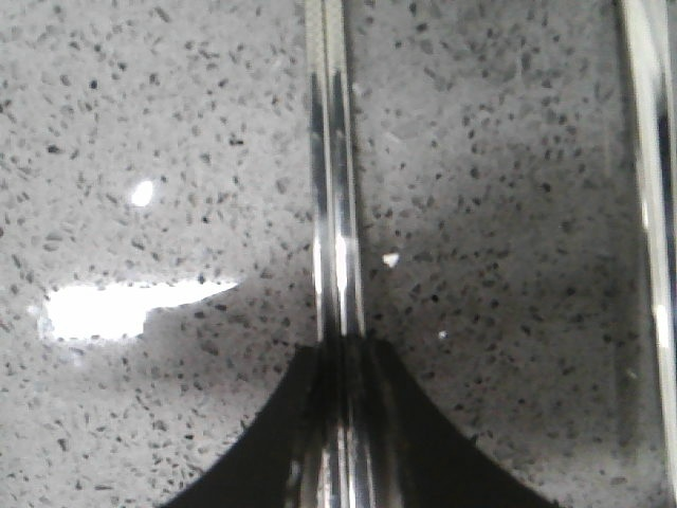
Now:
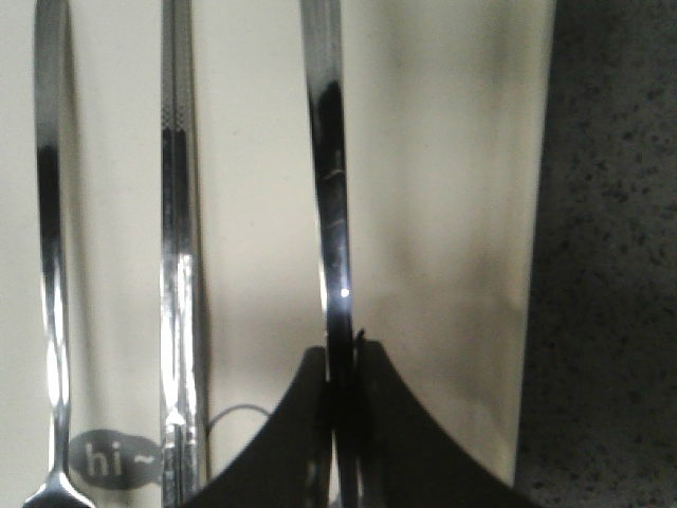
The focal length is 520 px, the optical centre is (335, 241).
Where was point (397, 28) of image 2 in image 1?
out of view
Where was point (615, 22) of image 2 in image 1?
out of view
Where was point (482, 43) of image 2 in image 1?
out of view
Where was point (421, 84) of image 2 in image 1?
out of view
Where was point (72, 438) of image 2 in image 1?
out of view
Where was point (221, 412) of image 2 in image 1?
out of view
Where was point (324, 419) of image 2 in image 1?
on the gripper
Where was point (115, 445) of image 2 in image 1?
out of view
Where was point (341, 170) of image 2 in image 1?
moved
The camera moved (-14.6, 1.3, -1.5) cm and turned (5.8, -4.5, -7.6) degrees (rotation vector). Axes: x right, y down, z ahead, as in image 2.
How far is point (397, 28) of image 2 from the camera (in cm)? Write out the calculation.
In image 1: out of view, so can't triangulate
Depth by eye: about 14.4 cm
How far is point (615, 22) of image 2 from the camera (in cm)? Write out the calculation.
In image 1: out of view, so can't triangulate
Depth by eye: about 14.0 cm
